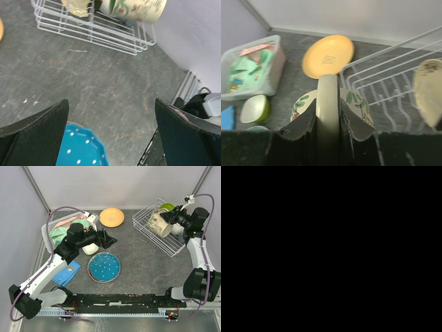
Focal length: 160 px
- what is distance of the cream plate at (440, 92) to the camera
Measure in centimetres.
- Approx. 32.5 centimeters
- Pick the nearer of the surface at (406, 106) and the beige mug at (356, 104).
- The beige mug at (356, 104)
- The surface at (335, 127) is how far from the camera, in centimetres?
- Approx. 10.2 centimeters
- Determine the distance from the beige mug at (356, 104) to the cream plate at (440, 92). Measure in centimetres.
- Approx. 24.4 centimeters
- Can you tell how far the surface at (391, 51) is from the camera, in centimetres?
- Approx. 51.8 centimeters
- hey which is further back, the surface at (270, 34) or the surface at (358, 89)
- The surface at (270, 34)
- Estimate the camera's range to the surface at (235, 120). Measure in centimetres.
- Approx. 64.5 centimeters
